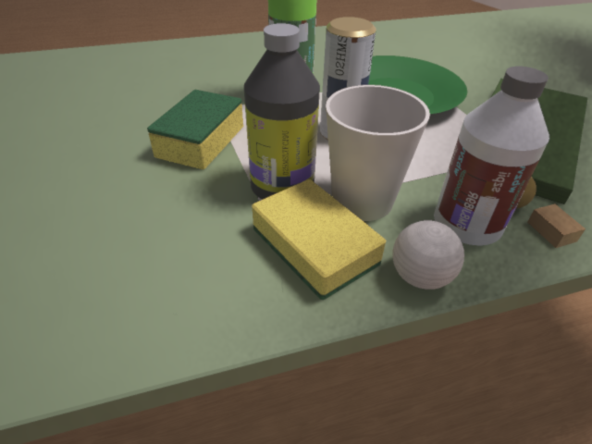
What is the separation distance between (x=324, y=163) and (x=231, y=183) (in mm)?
111

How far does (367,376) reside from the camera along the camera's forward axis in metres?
1.16

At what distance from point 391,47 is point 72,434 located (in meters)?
1.13

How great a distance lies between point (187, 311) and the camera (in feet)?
1.12

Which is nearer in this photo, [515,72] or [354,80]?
[515,72]

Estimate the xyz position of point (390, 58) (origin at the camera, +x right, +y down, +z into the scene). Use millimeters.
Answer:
(150, -258, 673)

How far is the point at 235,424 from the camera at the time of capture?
106.0 centimetres

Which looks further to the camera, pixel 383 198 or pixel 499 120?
pixel 383 198

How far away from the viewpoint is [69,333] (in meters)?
0.33

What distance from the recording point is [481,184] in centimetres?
35.9

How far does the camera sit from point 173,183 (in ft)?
1.52

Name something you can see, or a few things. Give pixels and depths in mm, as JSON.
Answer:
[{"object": "cup", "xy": [372, 155], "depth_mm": 359}, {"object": "bottle", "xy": [494, 159], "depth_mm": 341}]

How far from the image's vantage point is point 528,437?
3.442ft

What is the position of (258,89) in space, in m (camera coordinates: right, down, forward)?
(-0.032, -0.115, 0.368)

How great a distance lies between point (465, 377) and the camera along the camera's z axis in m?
1.16

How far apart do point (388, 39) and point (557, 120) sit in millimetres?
366

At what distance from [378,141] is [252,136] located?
0.399 feet

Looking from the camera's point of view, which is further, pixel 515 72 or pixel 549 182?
pixel 549 182
